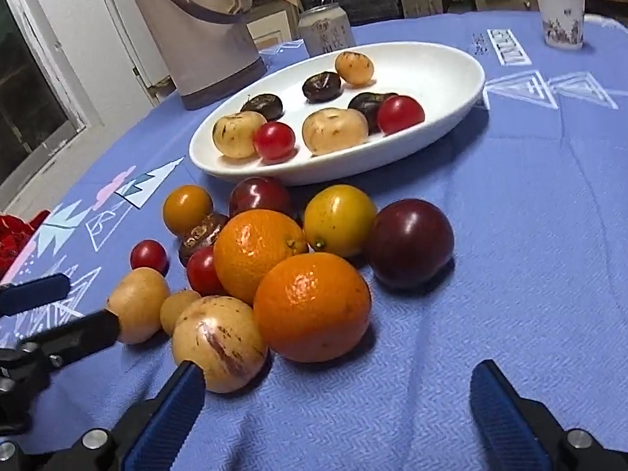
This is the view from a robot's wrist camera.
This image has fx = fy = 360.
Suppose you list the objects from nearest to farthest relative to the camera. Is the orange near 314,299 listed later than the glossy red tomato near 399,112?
no
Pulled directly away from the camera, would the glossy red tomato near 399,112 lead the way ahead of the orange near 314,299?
yes
